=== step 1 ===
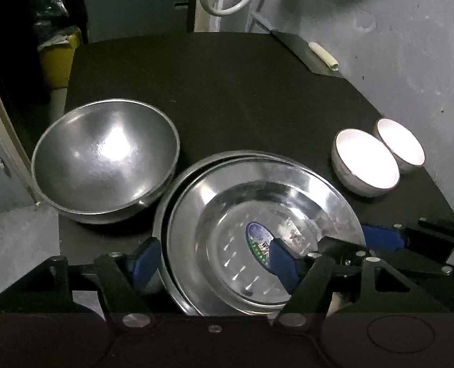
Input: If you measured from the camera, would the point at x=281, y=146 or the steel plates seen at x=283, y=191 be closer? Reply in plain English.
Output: That's the steel plates seen at x=283, y=191.
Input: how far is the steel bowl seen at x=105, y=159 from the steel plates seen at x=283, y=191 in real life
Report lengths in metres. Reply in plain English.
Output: Around 0.165 m.
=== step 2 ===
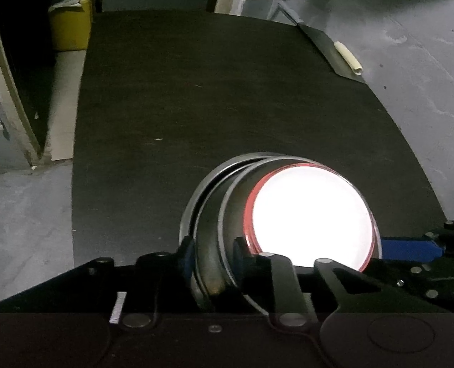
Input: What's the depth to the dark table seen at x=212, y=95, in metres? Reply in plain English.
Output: The depth is 0.302 m.
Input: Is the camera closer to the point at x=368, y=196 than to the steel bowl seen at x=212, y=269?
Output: No
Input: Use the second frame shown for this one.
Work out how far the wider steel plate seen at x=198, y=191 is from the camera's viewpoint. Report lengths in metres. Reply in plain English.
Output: It's about 0.198 m away.
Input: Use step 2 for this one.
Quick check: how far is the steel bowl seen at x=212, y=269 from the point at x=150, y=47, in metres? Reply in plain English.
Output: Roughly 0.312 m in a straight line.
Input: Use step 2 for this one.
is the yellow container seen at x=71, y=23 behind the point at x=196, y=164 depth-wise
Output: Yes
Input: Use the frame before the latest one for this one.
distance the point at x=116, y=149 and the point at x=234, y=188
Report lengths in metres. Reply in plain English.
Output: approx 0.117 m
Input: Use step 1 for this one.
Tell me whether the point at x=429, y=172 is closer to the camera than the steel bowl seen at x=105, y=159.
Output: No
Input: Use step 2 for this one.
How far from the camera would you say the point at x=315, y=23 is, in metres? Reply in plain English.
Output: 0.532 m.
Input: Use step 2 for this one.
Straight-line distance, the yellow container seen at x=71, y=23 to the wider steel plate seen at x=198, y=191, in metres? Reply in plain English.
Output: Around 1.621 m, point to point.
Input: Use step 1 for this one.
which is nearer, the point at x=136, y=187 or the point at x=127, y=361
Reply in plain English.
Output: The point at x=127, y=361.
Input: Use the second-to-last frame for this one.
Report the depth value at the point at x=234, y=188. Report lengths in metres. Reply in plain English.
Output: It's 0.221 m away.
